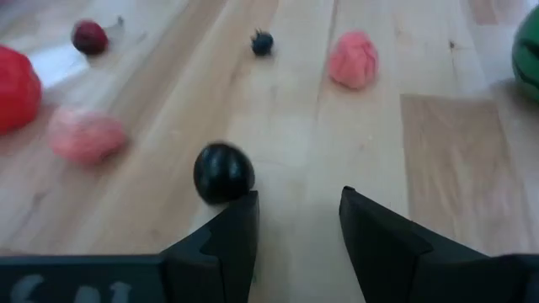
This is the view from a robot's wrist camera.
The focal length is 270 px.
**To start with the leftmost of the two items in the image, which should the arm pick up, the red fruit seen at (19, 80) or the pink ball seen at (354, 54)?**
The red fruit

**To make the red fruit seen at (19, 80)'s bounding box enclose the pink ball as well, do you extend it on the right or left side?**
Right

